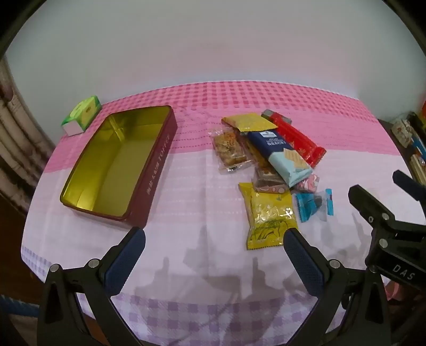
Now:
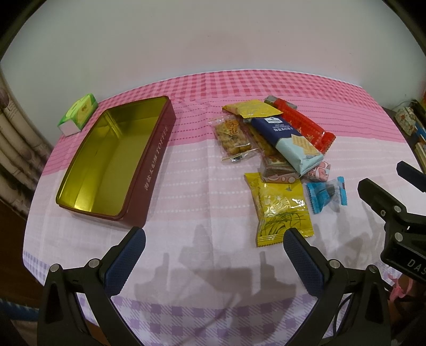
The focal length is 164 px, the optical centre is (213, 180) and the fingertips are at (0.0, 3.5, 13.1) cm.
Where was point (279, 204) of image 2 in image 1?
[269, 212]
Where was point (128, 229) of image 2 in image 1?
[128, 229]
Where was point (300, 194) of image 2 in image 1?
[289, 203]
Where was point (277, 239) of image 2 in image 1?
[265, 243]
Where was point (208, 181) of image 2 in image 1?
[206, 188]
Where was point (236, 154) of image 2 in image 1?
[232, 165]
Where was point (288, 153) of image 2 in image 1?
[279, 166]
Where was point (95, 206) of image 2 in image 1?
[97, 207]
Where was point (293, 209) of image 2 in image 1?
[281, 217]
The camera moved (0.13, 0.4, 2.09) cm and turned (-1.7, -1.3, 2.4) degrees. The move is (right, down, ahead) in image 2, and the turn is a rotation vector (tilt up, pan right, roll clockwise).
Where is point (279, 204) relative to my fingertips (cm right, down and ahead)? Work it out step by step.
Same point in image 1: (269, 212)
Lens distortion: small
Corrected for the turn = (269, 212) rotated by (1.7, 1.3, -2.4) degrees = (274, 205)
Parallax in x = 274 - 279 = -5 px, too small to triangulate
Estimated depth ~ 17.8 cm
Right of the camera ~ 7.7 cm
Down from the camera ~ 2.9 cm
From the fingertips = (right, down, depth) - fingertips = (7.7, 2.9, 17.8) - (0.0, 3.5, 13.1) = (7.7, -0.6, 4.7) cm
Between the fingers? no
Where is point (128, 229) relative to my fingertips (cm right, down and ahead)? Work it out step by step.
Same point in image 1: (128, 229)
Lens distortion: too large to triangulate
Estimated depth ~ 19.5 cm
Right of the camera ~ -11.5 cm
Down from the camera ~ 6.7 cm
From the fingertips = (right, down, depth) - fingertips = (-11.5, 6.7, 19.5) - (0.0, 3.5, 13.1) = (-11.5, 3.2, 6.4) cm
Between the fingers? no
